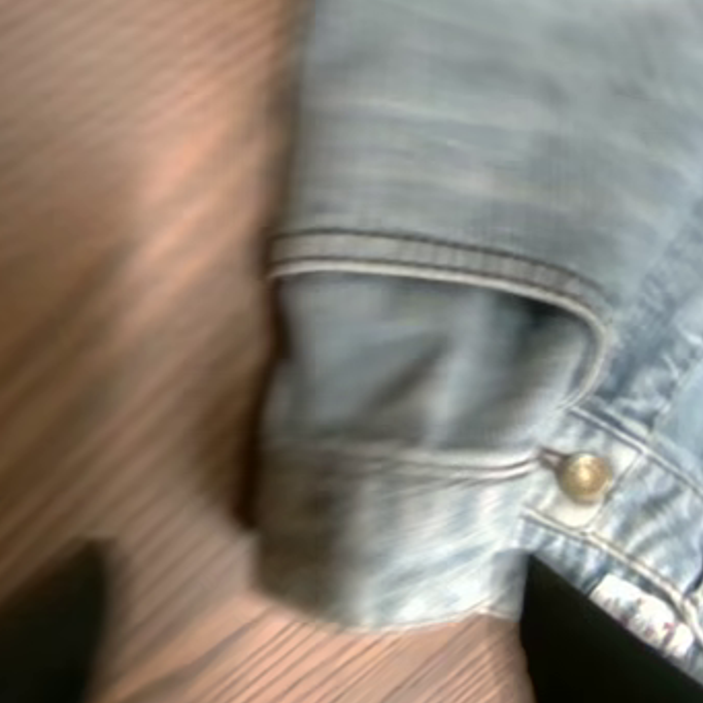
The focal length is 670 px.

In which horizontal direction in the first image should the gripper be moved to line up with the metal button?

right

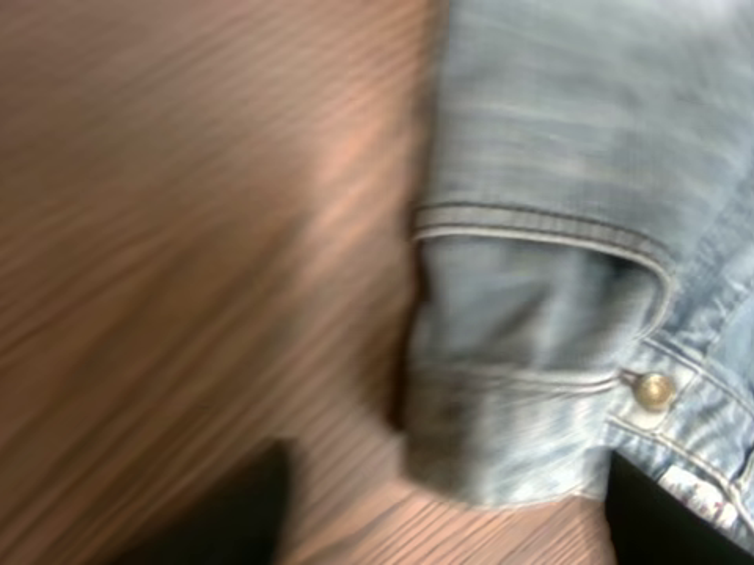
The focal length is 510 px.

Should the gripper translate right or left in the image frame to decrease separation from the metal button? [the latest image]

right

